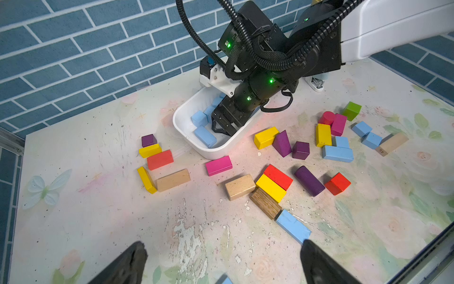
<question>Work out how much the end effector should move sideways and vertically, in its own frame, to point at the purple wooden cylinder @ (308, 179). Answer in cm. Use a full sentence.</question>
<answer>The in-plane displacement from the gripper axis to the purple wooden cylinder @ (308, 179) amounts to 18.1 cm to the right and 11.1 cm down.</answer>
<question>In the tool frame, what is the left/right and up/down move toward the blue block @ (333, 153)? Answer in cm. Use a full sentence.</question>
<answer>The alignment correction needed for the blue block @ (333, 153) in gripper coordinates is 26.2 cm to the right and 8.2 cm down.</answer>
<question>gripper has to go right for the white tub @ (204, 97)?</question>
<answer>no</answer>
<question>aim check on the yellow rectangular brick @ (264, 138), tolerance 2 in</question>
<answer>no</answer>
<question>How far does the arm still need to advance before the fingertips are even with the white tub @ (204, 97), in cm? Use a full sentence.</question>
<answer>The remaining forward travel before the fingers are even with the white tub @ (204, 97) is 38.5 cm.</answer>
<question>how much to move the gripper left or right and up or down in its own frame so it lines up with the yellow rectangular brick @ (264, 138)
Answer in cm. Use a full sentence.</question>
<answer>In the gripper's frame, pointing the fingers straight at the yellow rectangular brick @ (264, 138) calls for a shift of 10.2 cm to the right and 5.9 cm down.</answer>
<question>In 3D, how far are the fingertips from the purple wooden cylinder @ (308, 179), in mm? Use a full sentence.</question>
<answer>Measured from the fingertips, the purple wooden cylinder @ (308, 179) is 299 mm away.</answer>
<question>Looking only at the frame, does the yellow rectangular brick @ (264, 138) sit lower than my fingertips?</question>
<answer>No.</answer>
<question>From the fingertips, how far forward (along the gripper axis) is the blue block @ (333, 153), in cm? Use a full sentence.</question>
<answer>Moving straight along its axis, the tool tip reaches the level of the blue block @ (333, 153) after 26.8 cm.</answer>
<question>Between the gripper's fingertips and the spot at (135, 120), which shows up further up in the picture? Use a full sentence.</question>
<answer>In the picture, the spot at (135, 120) appears further up.</answer>
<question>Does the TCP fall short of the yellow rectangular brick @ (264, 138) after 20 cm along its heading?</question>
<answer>yes</answer>
